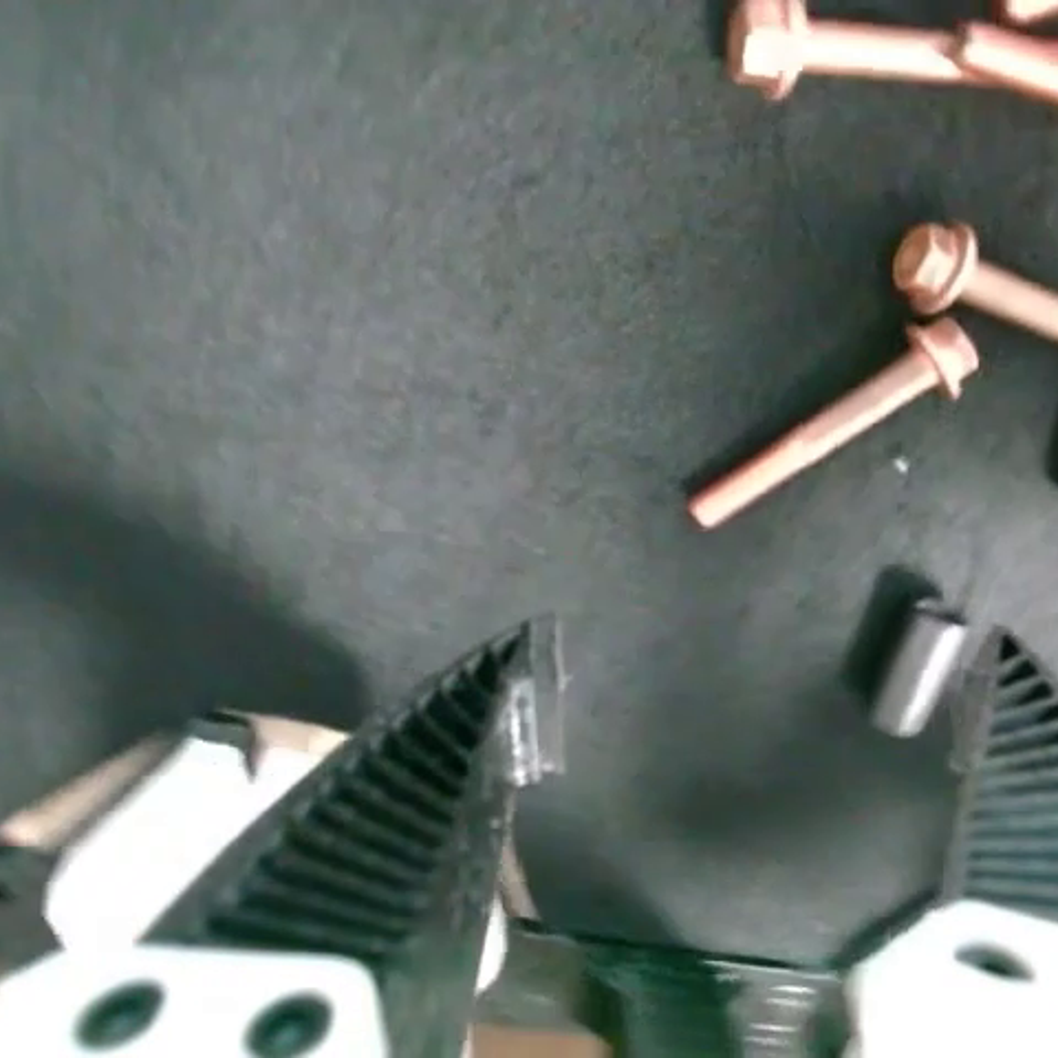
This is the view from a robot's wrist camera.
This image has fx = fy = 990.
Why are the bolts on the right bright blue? They're copper-coloured, not blue.
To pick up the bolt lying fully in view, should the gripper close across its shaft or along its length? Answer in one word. Across
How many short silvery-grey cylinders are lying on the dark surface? There is one short silvery-grey cylinder.
